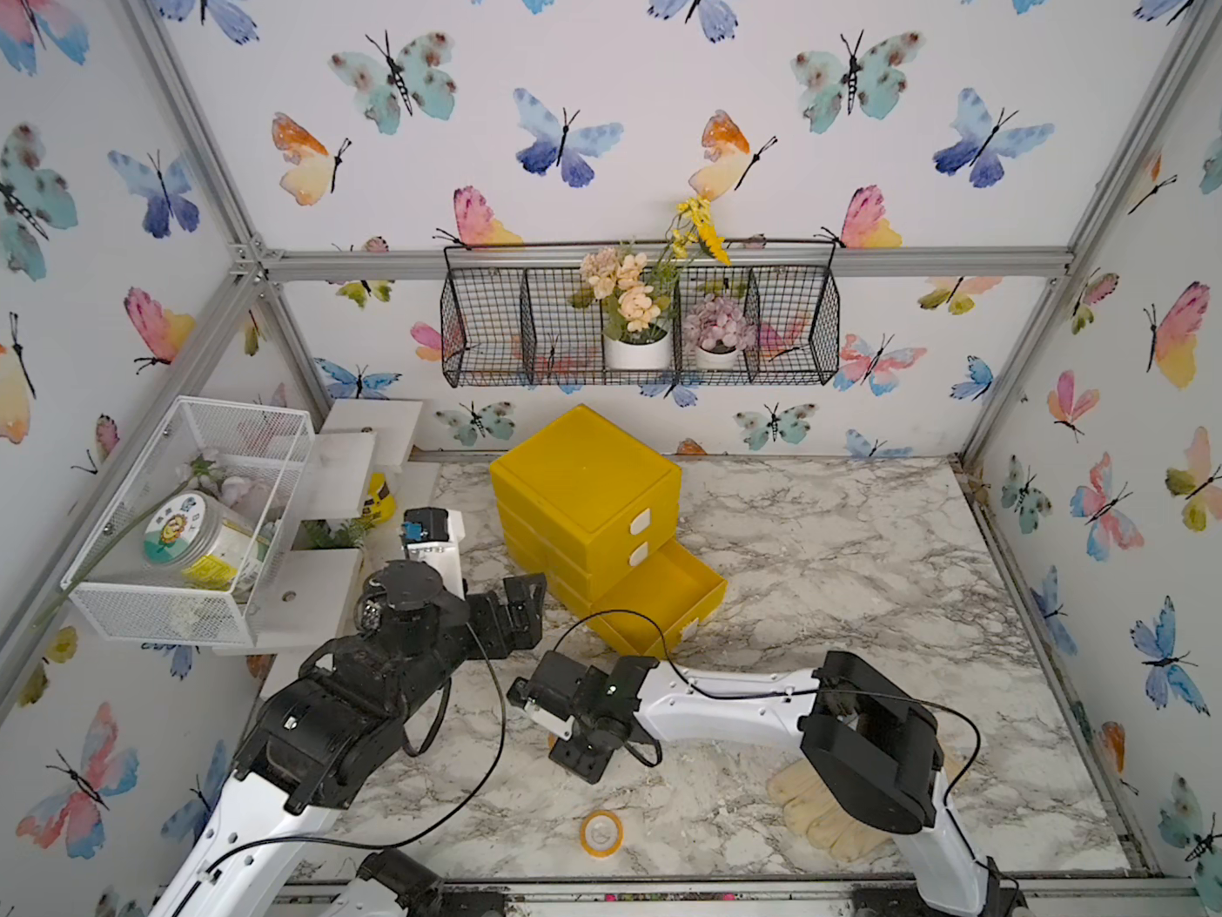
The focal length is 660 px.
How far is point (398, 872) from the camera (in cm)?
66.7
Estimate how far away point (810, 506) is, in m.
1.17
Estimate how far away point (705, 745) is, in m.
0.90
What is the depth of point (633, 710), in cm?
62.1
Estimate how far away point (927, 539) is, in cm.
112.0
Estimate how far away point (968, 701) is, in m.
0.94
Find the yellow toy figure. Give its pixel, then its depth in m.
(379, 502), 1.078 m
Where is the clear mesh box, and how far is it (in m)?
(237, 475), 0.762 m
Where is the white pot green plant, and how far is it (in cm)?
(312, 535), 96.6 cm
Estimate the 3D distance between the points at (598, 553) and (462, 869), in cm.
41.8
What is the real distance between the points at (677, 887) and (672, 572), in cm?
45.4
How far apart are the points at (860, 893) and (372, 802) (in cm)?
61.4
